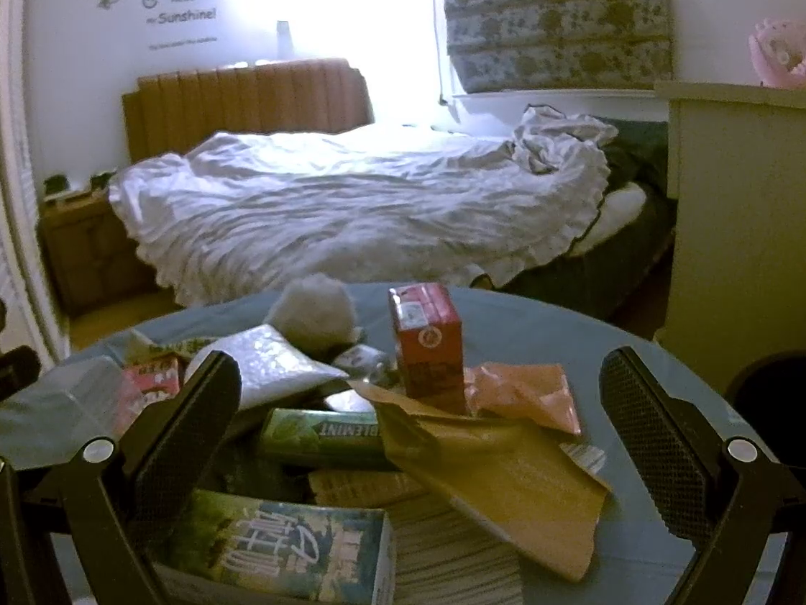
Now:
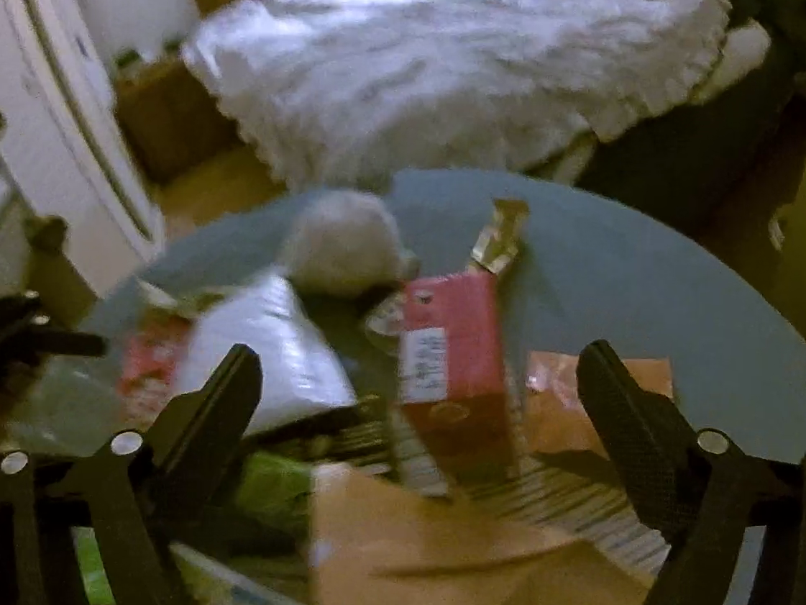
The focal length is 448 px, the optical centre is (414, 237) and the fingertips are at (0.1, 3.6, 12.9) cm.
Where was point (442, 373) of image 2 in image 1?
[425, 316]
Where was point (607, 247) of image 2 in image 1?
[512, 316]
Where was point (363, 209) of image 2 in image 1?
[333, 286]
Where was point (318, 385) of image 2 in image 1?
[319, 368]
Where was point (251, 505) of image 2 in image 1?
[278, 440]
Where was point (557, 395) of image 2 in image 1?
[489, 374]
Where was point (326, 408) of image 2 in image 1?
[332, 377]
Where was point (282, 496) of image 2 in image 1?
[307, 428]
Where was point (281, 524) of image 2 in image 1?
[305, 454]
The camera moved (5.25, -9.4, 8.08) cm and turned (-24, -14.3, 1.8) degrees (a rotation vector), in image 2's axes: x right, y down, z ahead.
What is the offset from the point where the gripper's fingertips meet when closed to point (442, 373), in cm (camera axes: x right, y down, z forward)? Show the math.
Same point in image 1: (425, 316)
Lens distortion: small
Corrected for the turn = (425, 316) rotated by (24, 14.3, -1.8) degrees = (542, 121)
Disparity in y = 121 - 373 = -252 px
Pixels from centre = 121 - 237 = -116 px
Depth = (focal length * move down - pixels from centre * move ahead) / disparity = (448 * (-9.4) - (-116) * 8.08) / (-252) = (-4211.2 - (-937.28)) / (-252) = -3273.92 / (-252) = 13.0 cm
Right of the camera: about 0.8 cm
Down from the camera: about 4.1 cm
From the fingertips = (right, down, depth) - fingertips = (0.8, 4.1, 13.0) - (0.1, 3.6, 12.9) = (0.7, 0.5, 0.1) cm
Is that point where the fingertips would close? yes
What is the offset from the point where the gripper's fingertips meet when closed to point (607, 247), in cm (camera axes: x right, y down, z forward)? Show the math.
Same point in image 1: (512, 316)
Lens distortion: small
Corrected for the turn = (512, 316) rotated by (24, 14.3, -1.8) degrees = (643, 117)
Disparity in y = 117 - 247 = -130 px
Pixels from centre = 117 - 237 = -120 px
Depth = (focal length * move down - pixels from centre * move ahead) / disparity = (448 * (-9.4) - (-120) * 8.08) / (-130) = (-4211.2 - (-969.6)) / (-130) = -3241.6 / (-130) = 24.9 cm
Right of the camera: about 11.5 cm
Down from the camera: about 0.6 cm
From the fingertips = (right, down, depth) - fingertips = (11.5, 0.6, 24.9) - (0.1, 3.6, 12.9) = (11.4, -3.0, 12.0) cm
Is that point where the fingertips would close? no
